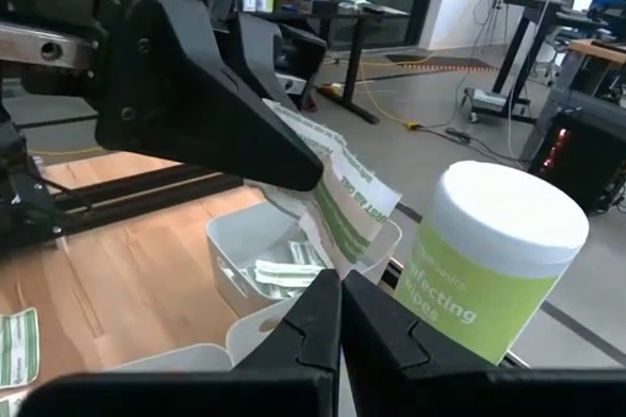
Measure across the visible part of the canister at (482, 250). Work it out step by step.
Real size ≈ 10.0 cm
Endpoints: (427, 213), (549, 294)
Apparent size = √((549 − 427)² + (294 − 213)²) = 146 px
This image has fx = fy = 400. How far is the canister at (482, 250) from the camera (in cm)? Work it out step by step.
Depth = focal length × real size ÷ apparent size = 400 × 10.0 ÷ 146 = 27.4 cm
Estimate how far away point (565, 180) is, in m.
2.466
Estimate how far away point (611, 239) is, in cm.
222.2
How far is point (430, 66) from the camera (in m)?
4.624
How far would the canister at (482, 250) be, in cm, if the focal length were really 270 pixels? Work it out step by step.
Depth = focal length × real size ÷ apparent size = 270 × 10.0 ÷ 146 = 18.5 cm
